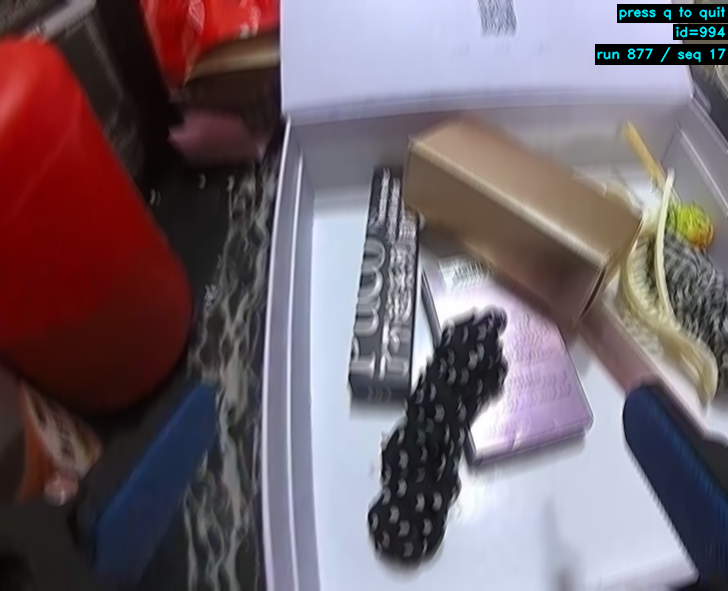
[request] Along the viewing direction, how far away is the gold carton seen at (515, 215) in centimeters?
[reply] 18.5cm
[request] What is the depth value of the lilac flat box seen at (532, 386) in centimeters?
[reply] 18.7cm
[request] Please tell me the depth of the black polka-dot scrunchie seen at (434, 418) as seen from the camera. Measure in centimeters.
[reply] 17.3cm
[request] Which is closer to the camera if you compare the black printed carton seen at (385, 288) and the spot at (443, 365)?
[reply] the spot at (443, 365)
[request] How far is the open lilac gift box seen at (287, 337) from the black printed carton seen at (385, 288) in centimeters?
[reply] 4.9cm
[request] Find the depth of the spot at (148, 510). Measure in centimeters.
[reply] 8.3cm
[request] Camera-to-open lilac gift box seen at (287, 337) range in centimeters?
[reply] 19.1cm
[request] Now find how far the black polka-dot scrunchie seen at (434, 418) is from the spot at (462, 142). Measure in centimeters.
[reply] 11.7cm
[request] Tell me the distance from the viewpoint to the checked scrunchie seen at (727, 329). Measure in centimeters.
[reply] 17.1cm
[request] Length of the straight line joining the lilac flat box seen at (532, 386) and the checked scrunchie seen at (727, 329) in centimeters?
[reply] 9.0cm
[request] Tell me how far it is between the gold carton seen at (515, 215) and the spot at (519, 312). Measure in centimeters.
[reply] 4.3cm
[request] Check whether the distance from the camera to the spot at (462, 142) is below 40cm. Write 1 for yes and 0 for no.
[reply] 1
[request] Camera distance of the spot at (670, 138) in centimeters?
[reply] 23.6cm
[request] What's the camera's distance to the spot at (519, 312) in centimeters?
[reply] 20.4cm
